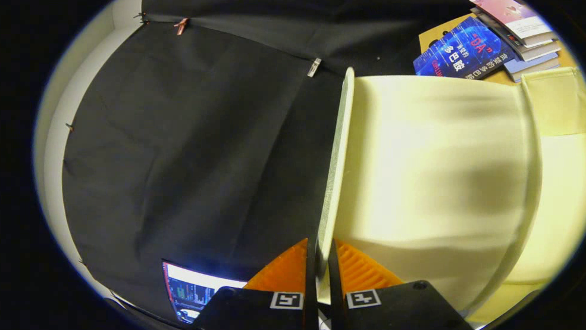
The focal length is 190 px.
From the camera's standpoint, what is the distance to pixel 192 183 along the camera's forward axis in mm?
598

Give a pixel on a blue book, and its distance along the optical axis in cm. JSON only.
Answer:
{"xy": [461, 50], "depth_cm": 21.2}

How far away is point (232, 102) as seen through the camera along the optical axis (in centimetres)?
62.8

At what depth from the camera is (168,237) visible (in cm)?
56.1

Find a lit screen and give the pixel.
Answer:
[193,290]

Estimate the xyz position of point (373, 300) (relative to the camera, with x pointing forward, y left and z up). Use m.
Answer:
(0.056, -0.030, -0.064)

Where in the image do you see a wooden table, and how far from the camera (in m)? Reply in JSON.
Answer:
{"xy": [431, 37], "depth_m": 0.365}

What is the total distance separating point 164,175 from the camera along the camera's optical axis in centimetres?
57.6

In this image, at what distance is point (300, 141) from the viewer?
66.9cm

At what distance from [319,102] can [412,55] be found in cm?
44.5

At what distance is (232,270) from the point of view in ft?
1.995

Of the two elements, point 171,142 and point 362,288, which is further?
point 171,142

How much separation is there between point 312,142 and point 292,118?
0.392 feet

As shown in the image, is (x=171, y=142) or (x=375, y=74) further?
(x=375, y=74)

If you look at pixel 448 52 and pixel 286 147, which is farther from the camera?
pixel 286 147

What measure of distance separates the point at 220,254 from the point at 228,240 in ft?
0.258

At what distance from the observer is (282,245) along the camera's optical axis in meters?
0.655

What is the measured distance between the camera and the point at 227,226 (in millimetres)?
617

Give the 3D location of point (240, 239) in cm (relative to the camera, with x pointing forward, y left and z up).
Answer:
(62.5, 19.1, -29.5)

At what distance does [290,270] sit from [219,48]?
0.843 meters
